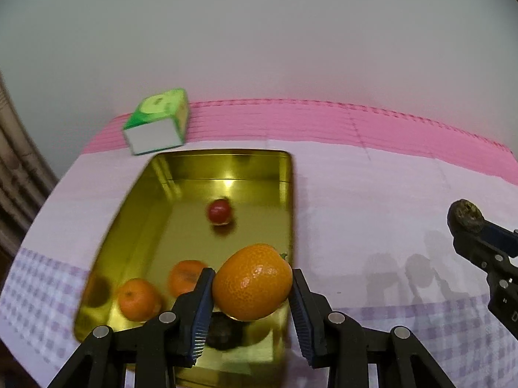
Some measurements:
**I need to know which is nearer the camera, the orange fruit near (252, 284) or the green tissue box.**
Looks like the orange fruit.

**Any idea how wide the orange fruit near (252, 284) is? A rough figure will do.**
4 centimetres, roughly.

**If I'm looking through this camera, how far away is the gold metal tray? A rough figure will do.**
It's about 25 centimetres away.

